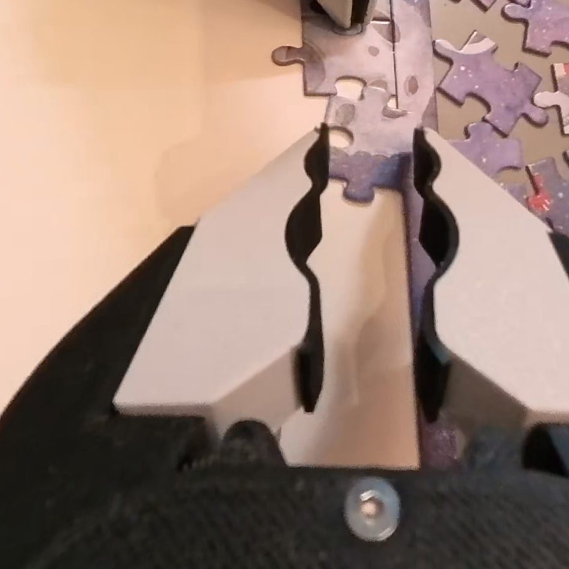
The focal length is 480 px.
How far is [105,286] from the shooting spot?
156 mm

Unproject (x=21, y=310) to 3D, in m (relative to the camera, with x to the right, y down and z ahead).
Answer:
(-0.071, 0.004, 0.157)

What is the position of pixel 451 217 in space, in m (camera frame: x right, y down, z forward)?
(0.034, -0.014, 0.092)

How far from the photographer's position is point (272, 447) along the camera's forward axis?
0.214ft

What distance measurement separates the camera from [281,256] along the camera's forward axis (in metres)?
0.089

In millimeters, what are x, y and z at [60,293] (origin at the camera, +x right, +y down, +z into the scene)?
(-62, -1, 156)

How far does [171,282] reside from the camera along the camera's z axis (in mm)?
88

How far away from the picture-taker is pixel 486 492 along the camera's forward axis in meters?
0.054

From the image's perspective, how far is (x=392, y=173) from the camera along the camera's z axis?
6.06 inches

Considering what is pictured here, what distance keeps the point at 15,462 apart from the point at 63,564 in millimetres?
17

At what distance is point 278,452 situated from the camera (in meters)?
0.066

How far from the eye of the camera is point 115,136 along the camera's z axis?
15.2cm

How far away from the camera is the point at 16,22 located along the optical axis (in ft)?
0.488
